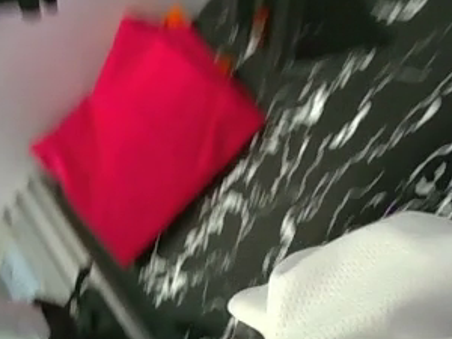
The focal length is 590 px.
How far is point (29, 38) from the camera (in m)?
0.69
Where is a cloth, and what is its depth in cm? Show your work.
Location: (163, 121)
Endpoints: (69, 202), (213, 54)
Size in the image = √((213 − 69)² + (202 − 54)²) = 206 px
Actual size ≈ 24.8 cm
Distance = focal length × actual size ÷ size in the image = 590 × 24.8 ÷ 206 = 71.0 cm
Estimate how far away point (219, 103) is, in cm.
65.8
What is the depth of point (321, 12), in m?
0.33
